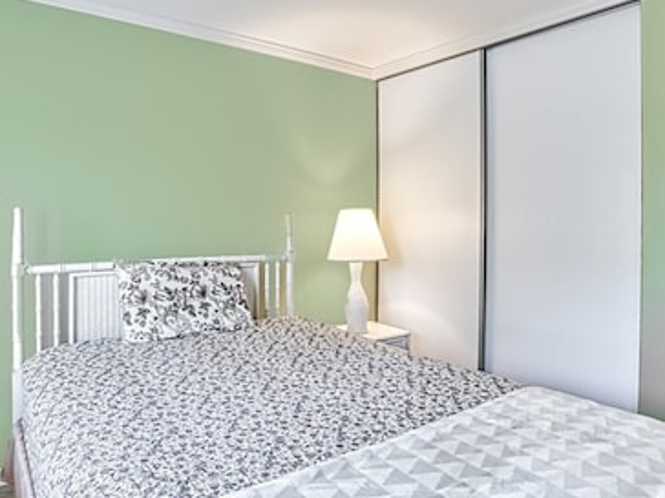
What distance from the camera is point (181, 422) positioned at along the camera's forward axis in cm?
145

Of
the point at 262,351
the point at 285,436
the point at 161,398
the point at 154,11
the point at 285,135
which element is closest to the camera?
the point at 285,436

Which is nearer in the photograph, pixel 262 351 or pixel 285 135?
pixel 262 351

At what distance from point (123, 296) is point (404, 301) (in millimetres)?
2125

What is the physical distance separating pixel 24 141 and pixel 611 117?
2.99 metres

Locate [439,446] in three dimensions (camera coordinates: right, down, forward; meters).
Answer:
(0.25, 0.48, 1.34)

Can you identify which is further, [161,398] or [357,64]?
[357,64]

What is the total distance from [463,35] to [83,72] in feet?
7.53

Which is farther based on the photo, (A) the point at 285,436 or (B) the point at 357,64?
(B) the point at 357,64

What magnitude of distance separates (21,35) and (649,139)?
3113 millimetres

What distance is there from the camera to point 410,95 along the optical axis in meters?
3.80

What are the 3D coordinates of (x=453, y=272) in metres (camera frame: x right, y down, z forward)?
(0.79, 0.15, 3.58)

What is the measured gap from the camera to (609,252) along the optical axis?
285 centimetres

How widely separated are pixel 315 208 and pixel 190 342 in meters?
1.59

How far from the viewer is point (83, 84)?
2597 millimetres

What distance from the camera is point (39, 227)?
2504 millimetres

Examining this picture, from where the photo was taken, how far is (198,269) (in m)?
2.71

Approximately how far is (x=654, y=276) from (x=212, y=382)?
6.95 feet

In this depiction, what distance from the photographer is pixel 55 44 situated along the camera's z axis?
250 cm

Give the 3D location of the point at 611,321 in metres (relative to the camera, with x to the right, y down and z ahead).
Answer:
(1.41, 0.37, 2.87)

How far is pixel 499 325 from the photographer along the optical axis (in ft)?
11.2

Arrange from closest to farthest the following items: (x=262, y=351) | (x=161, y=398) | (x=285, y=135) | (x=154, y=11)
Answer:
(x=161, y=398) → (x=262, y=351) → (x=154, y=11) → (x=285, y=135)

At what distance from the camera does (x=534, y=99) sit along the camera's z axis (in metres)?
3.12
